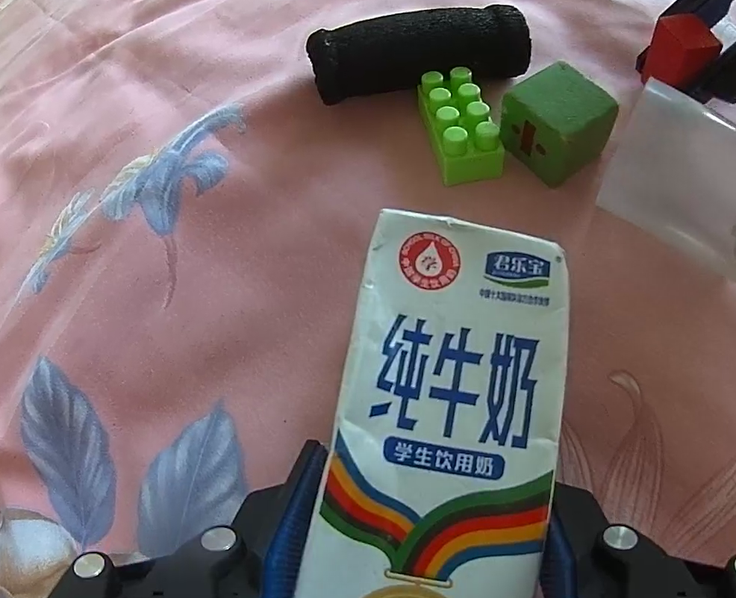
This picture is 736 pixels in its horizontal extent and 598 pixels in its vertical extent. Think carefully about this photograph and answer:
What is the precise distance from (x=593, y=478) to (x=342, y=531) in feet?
0.235

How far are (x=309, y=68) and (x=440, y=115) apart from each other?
0.265ft

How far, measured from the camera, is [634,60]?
6.45 inches

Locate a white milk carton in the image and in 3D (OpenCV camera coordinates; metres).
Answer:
[440, 431], at (0.015, 0.027, 0.089)

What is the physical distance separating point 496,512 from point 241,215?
5.15 inches

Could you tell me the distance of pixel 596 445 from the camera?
0.111 metres

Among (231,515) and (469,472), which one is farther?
(231,515)

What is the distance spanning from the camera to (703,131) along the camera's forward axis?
4.00 inches

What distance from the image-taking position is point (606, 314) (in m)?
0.125

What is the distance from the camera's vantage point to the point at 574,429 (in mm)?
114

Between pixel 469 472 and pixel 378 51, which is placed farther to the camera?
pixel 378 51

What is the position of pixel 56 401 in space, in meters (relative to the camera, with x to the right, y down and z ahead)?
(-0.125, 0.036, 0.147)

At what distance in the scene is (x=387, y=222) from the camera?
0.109 metres

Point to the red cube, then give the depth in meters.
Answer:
(683,47), 0.120 meters

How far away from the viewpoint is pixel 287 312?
14.8 cm

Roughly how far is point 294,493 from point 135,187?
0.142 m

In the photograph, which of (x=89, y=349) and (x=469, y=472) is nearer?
(x=469, y=472)

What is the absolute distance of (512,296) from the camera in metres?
0.100

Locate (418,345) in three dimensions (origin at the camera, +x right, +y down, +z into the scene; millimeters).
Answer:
(11, 10, 97)
